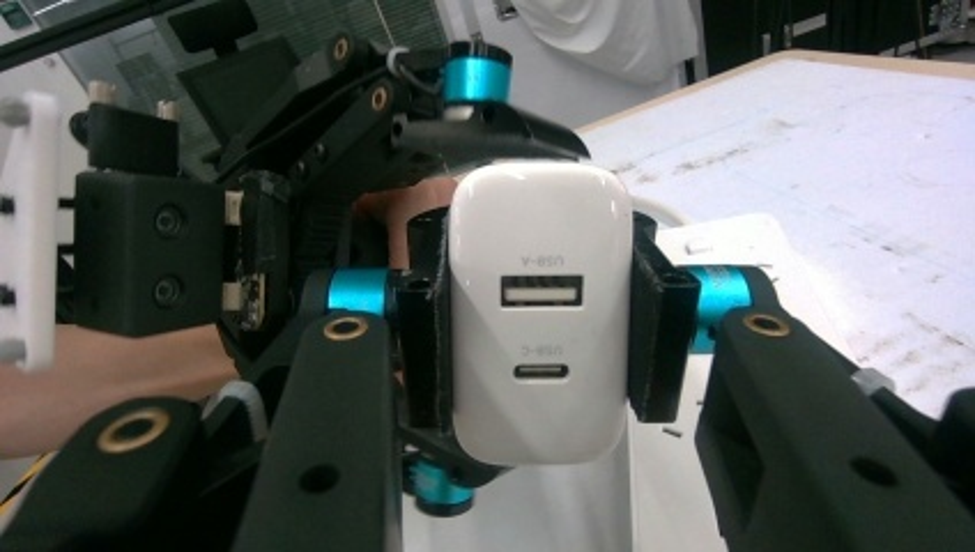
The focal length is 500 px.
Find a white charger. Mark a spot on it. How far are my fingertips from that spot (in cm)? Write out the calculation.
Where the fingertips would meet: pixel (526, 304), depth ≈ 11.2 cm
White charger: pixel (539, 247), depth ≈ 9.4 cm
Ahead = object depth - fingertip depth = 9.4 - 11.2 = -1.8 cm
Right of the fingertips ≈ 0.1 cm
Down from the fingertips ≈ -1.2 cm
Straight-line distance = sqrt(ahead^2 + right^2 + down^2) = sqrt((-1.8)^2 + 0.1^2 + (-1.2)^2) = 2.2 cm
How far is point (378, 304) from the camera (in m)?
0.09
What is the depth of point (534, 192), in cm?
9.4
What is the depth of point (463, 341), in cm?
9.7
